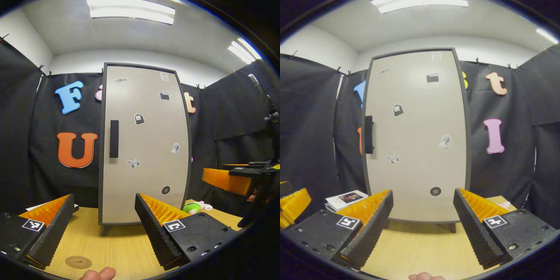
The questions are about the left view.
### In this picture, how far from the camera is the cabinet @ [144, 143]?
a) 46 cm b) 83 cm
a)

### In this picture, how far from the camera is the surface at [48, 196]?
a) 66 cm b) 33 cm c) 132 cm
a)

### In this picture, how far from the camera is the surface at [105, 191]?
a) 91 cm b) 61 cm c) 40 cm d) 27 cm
c)

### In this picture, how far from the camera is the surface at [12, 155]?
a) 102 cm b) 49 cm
b)

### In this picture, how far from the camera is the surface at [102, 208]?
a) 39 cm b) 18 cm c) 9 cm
a)

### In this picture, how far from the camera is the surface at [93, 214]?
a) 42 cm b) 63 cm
b)

